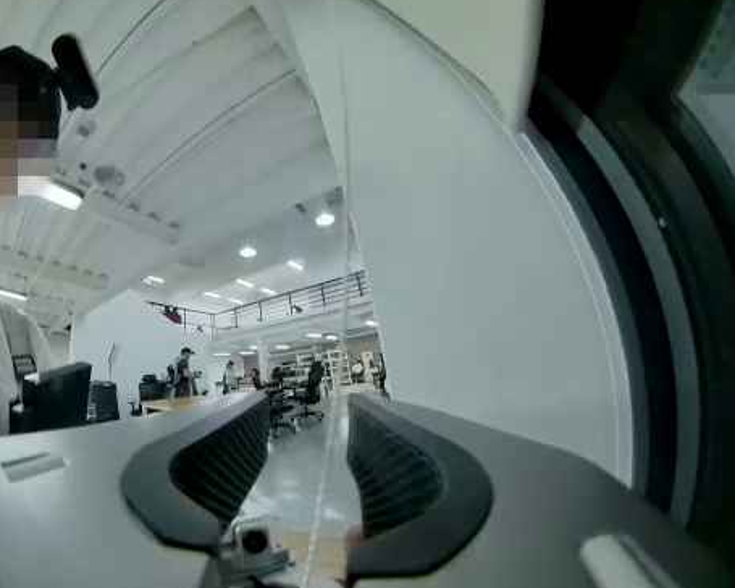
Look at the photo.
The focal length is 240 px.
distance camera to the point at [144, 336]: 361 centimetres.
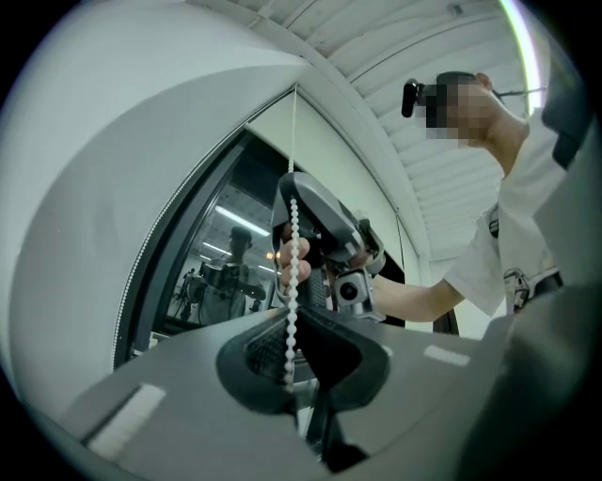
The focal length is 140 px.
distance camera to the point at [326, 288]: 14 centimetres.
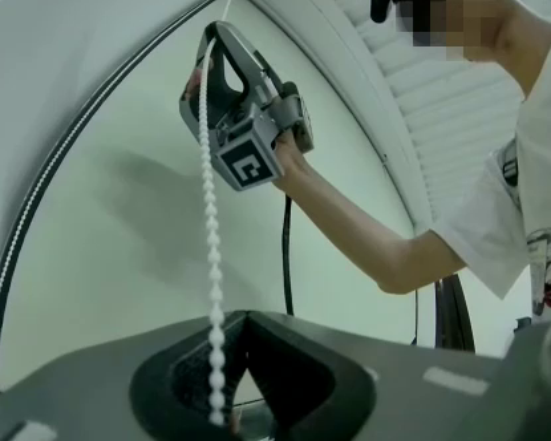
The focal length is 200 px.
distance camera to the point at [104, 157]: 21 centimetres.
